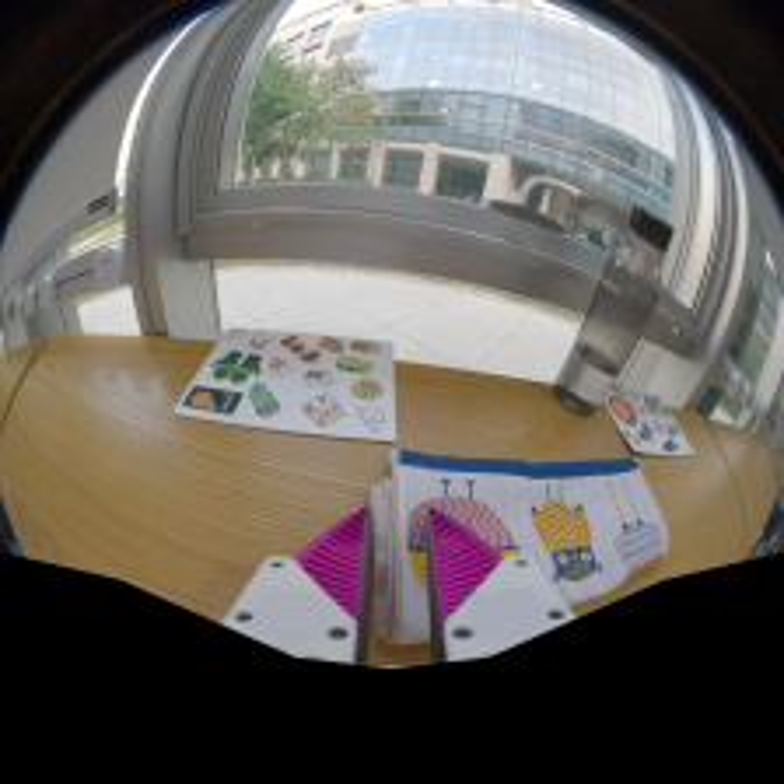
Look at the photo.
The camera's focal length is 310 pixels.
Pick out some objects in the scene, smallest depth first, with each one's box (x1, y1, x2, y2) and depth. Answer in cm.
folded white printed cloth: [371, 452, 668, 644], 19.0 cm
clear plastic bottle: [553, 206, 672, 416], 21.9 cm
white sticker sheet: [175, 329, 396, 441], 28.5 cm

